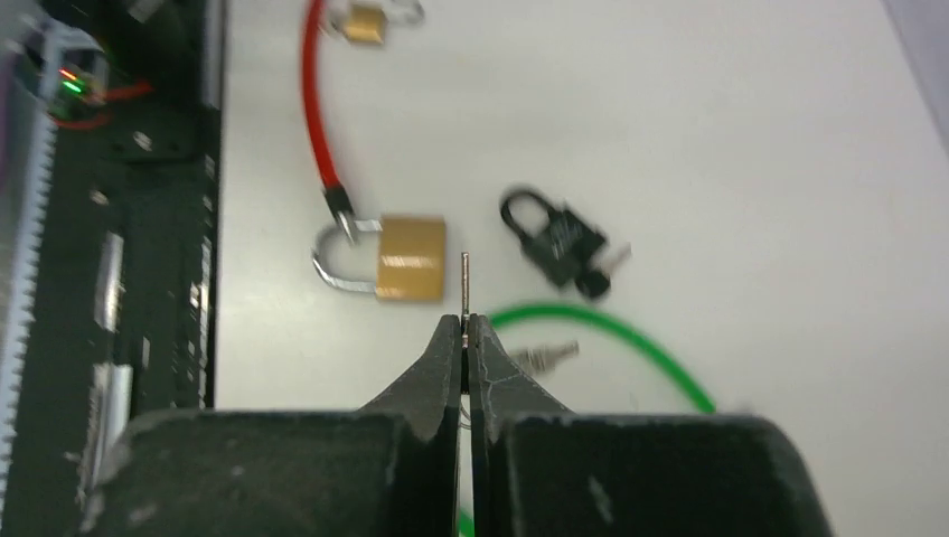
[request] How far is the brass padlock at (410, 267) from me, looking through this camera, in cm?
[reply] 36 cm.
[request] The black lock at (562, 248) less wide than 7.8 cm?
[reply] Yes.
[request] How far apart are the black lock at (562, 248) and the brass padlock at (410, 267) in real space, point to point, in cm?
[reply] 12 cm.
